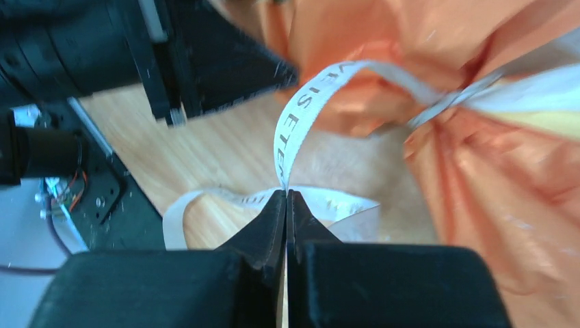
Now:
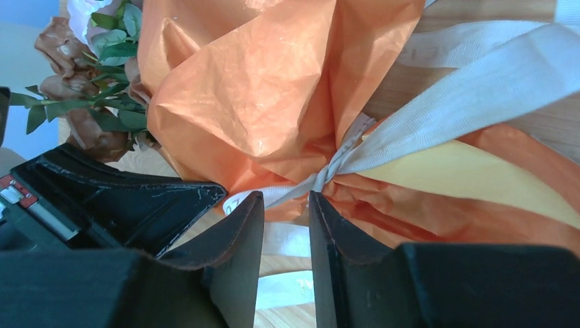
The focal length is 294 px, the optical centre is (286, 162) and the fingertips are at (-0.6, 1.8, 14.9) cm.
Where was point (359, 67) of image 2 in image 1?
[541, 18]
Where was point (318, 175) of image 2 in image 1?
[447, 96]
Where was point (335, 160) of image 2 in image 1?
[470, 89]
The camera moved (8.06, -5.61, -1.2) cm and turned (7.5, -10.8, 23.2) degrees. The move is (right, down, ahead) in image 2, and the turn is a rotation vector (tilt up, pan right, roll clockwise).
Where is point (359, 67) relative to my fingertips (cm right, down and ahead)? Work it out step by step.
Match in image 1: (541, 18)
Lens distortion: small
With the camera's turn undone = (541, 18) rotated by (-7.5, 10.8, -23.2) degrees = (543, -64)
Shift in x = 543 - 359 = 184 px
Pixels from centre = 543 - 286 = 257 px
Depth = (focal length * move right - pixels from centre * move ahead) / shift = (294 * 8.06 - 257 * (-1.2)) / 184 = (2369.64 - (-308.4)) / 184 = 2678.04 / 184 = 14.6 cm
Right of the camera = (x - centre x) * depth / focal length = (359 - 286) * 14.6 / 294 = 3.6 cm
Down from the camera = (y - centre y) * depth / focal length = (67 - 162) * 14.6 / 294 = -4.7 cm
Offset = (right, down, depth) - fingertips = (3.6, -4.7, 14.6) - (-0.6, 1.8, 14.9) = (4.2, -6.5, -0.3) cm
If I closed now, would that point be between the fingertips? no
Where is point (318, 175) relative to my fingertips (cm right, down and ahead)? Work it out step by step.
Match in image 1: (447, 96)
Lens distortion: small
With the camera's turn undone = (447, 96) rotated by (-7.5, 10.8, -23.2) degrees = (482, 55)
Shift in x = 482 - 318 = 164 px
Pixels from centre = 482 - 286 = 196 px
Depth = (focal length * move right - pixels from centre * move ahead) / shift = (294 * 8.06 - 196 * (-1.2)) / 164 = (2369.64 - (-235.2)) / 164 = 2604.84 / 164 = 15.9 cm
Right of the camera = (x - centre x) * depth / focal length = (318 - 286) * 15.9 / 294 = 1.7 cm
Down from the camera = (y - centre y) * depth / focal length = (175 - 162) * 15.9 / 294 = 0.7 cm
Offset = (right, down, depth) - fingertips = (1.7, 0.7, 15.9) - (-0.6, 1.8, 14.9) = (2.3, -1.1, 1.0) cm
If I closed now, would that point be between the fingertips? maybe
